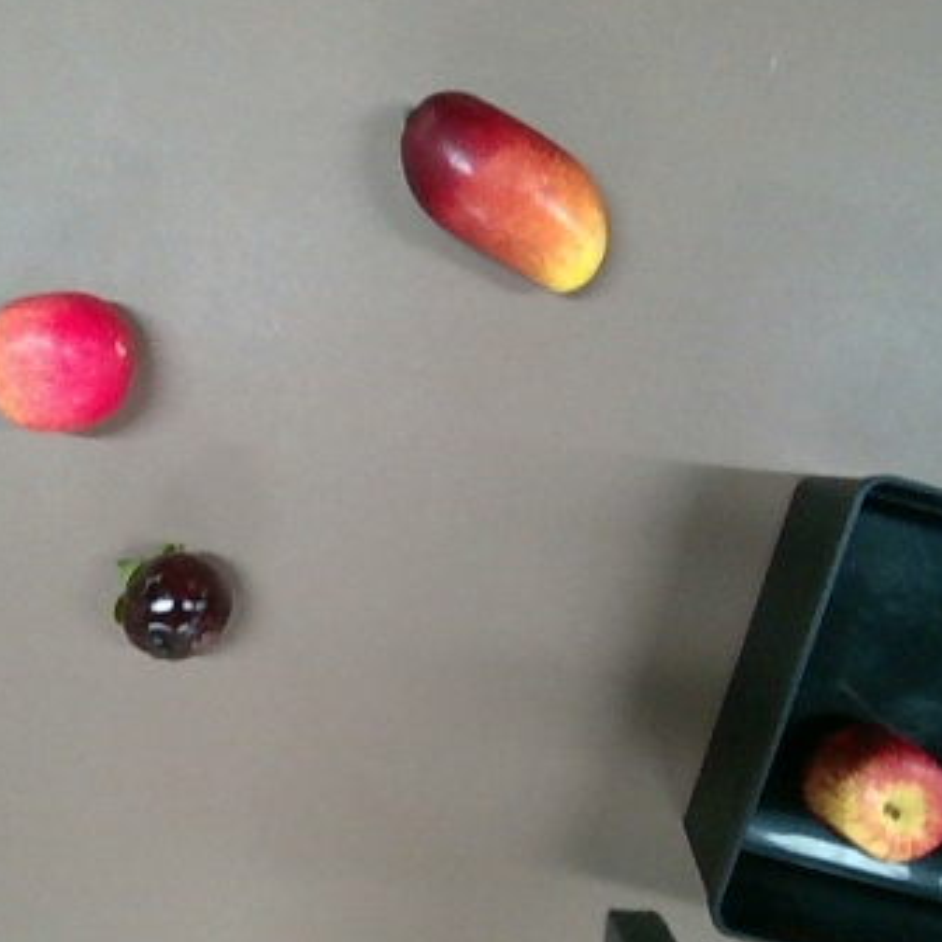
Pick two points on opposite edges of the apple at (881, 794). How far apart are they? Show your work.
Real span ≈ 6.4 cm
Endpoints: (849, 843), (916, 743)
Span in pixels = √((916 - 849)² + (843 - 743)²) = 120 px
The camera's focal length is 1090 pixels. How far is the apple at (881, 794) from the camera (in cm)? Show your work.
Distance = focal length × real span / span in pixels = 1090 × 6.4 / 120 = 58.1 cm
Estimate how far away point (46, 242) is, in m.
0.599
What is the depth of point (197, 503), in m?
0.621
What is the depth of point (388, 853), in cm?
65.5
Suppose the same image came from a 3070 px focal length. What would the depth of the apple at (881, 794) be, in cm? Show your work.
Distance = focal length × real span / span in pixels = 3070 × 6.4 / 120 = 163.7 cm
